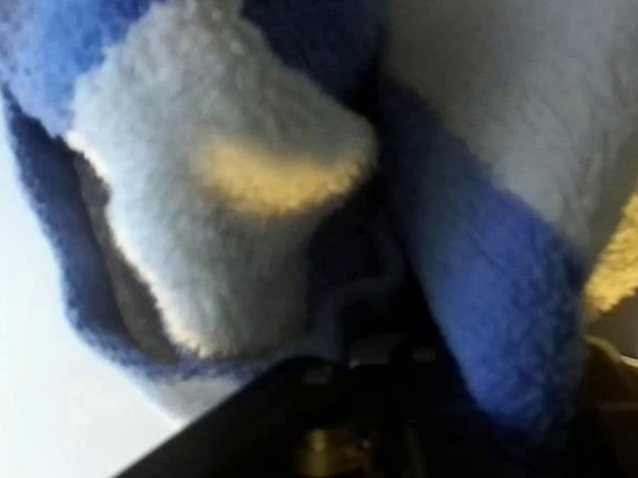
How much distance separates the camera from point (30, 443)? Answer in metres.

Roughly 1.073 m.

What's the camera depth reading for point (276, 409)? Answer in metres.

0.111 m, roughly.

In this picture, how far from the camera is point (454, 372)? Answer in metres.

0.120 m or so.

